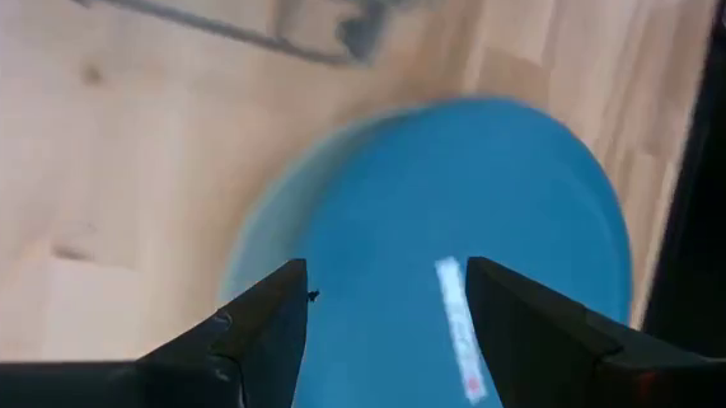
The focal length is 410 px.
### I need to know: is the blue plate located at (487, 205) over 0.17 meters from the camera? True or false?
true

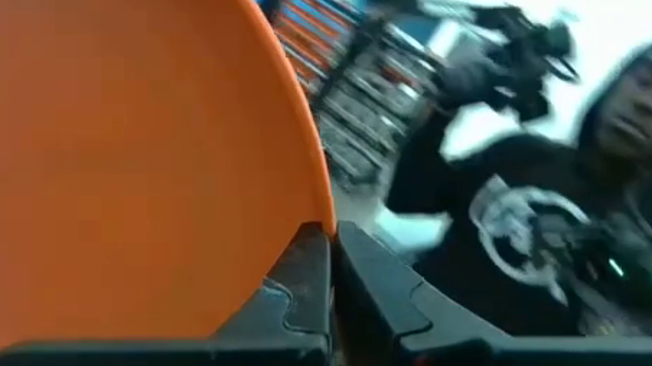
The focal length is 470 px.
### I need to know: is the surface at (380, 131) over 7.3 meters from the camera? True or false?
false

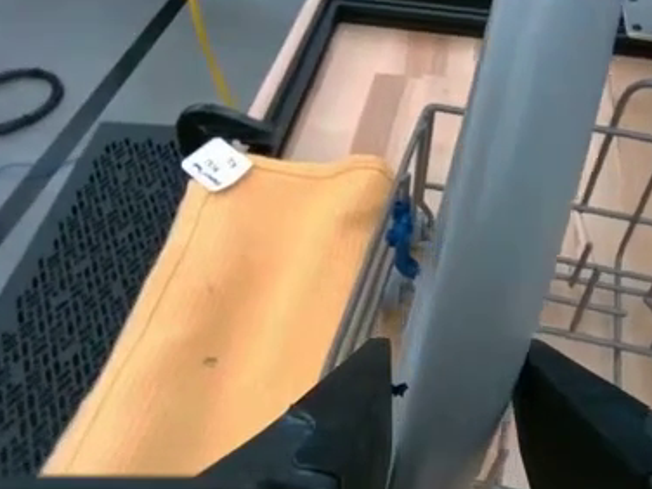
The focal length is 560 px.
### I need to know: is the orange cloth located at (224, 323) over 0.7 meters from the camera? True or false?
false

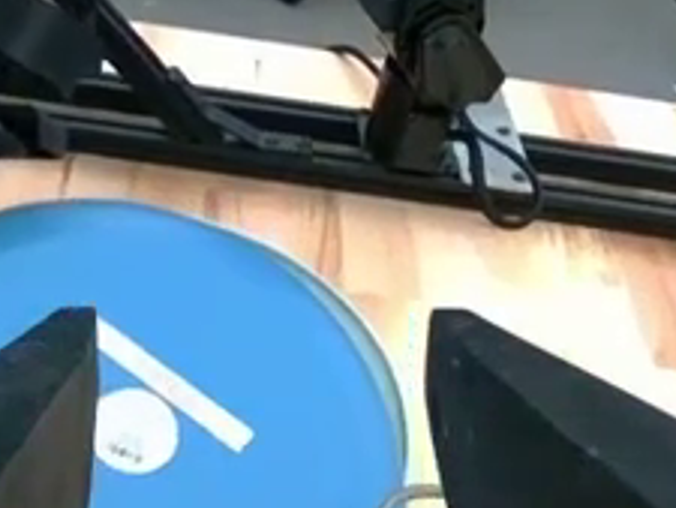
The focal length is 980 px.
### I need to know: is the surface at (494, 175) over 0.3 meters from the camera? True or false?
true

